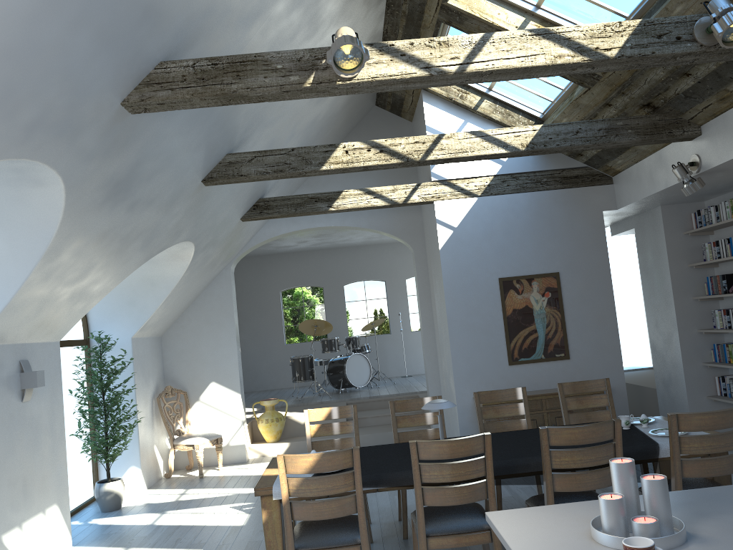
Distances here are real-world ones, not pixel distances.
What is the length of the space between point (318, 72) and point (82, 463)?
5.54m

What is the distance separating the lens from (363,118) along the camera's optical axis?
9.05m

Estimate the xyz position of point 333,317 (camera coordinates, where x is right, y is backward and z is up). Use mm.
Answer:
(-732, -13957, -936)

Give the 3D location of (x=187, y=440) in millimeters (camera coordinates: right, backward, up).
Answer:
(-2249, -7993, -2087)

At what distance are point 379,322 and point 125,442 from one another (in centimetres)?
613

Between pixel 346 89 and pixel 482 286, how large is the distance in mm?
4263

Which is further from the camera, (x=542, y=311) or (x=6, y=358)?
(x=542, y=311)

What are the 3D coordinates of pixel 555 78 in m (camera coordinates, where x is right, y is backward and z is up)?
(2.01, -6.75, 2.09)

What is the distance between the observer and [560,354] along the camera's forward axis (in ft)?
24.8

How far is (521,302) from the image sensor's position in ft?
25.0

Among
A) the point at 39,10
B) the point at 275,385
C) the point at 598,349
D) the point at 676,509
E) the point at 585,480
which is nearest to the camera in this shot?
the point at 676,509

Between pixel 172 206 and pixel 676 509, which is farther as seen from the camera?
pixel 172 206

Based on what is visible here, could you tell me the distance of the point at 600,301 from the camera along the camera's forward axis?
25.0 feet

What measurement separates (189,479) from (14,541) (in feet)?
10.8

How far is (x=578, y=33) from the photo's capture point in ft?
12.4

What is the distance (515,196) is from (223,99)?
4740mm

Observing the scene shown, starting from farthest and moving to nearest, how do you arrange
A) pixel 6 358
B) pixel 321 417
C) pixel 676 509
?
pixel 321 417 → pixel 6 358 → pixel 676 509

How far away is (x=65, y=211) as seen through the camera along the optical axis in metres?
4.09

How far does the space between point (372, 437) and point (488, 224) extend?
345 centimetres

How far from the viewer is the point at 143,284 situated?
743 centimetres

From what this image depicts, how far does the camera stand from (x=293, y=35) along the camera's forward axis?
4.99 m

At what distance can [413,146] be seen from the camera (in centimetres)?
573

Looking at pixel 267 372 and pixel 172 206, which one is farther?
pixel 267 372
